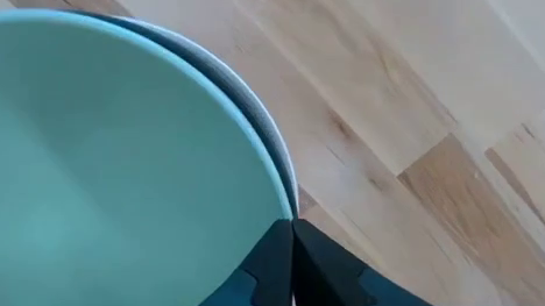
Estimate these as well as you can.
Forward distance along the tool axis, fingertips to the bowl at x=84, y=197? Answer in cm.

5.6 centimetres or so.

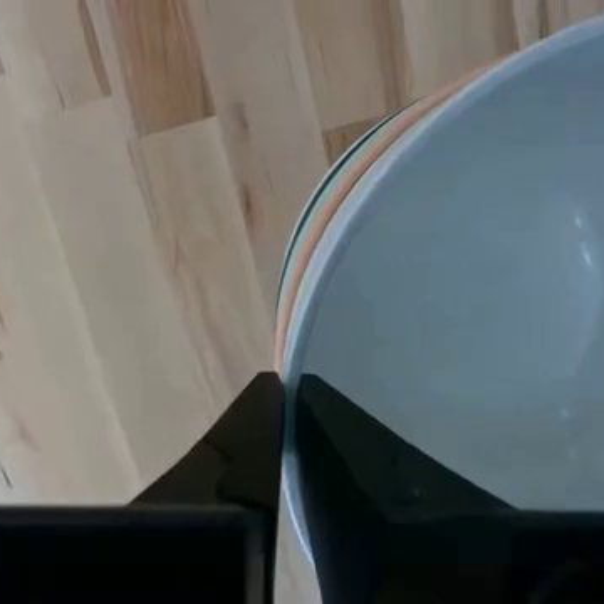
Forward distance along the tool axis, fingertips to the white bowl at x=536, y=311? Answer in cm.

3.6 centimetres or so.

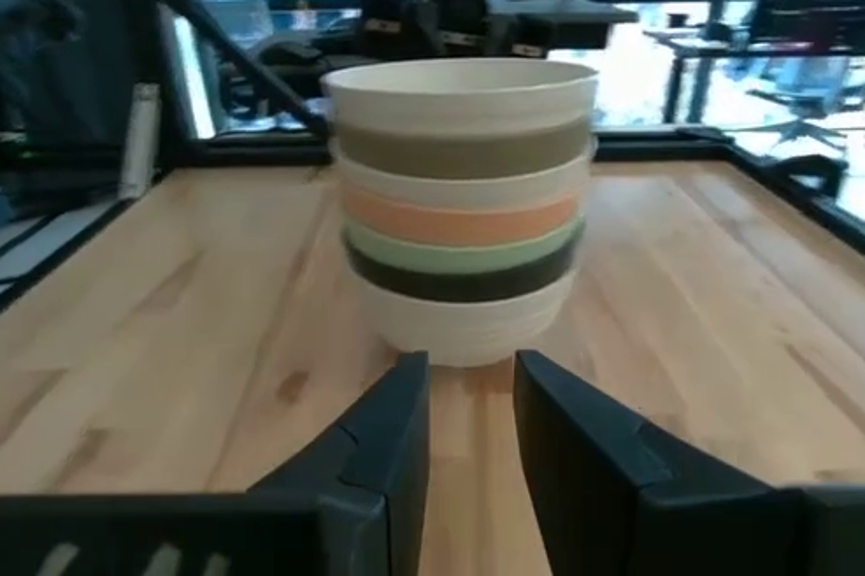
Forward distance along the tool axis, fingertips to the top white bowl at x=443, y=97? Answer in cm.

17.2 centimetres or so.

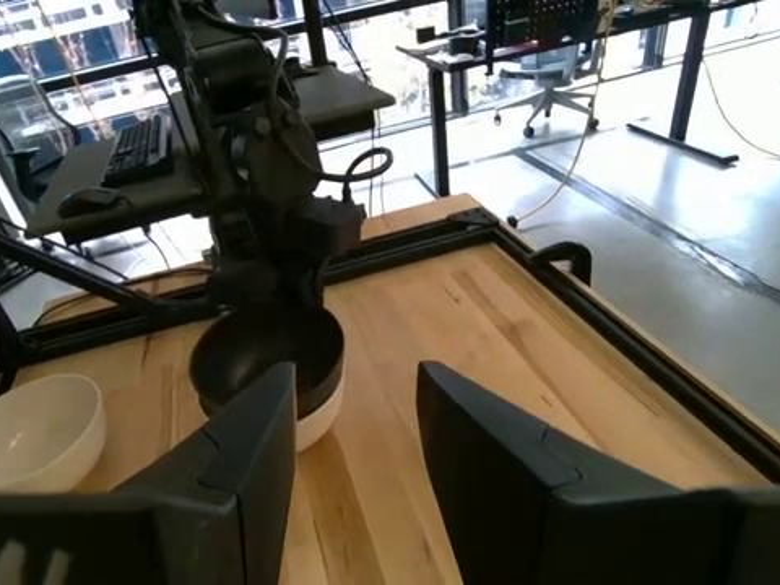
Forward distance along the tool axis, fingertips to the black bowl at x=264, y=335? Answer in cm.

40.7 centimetres or so.

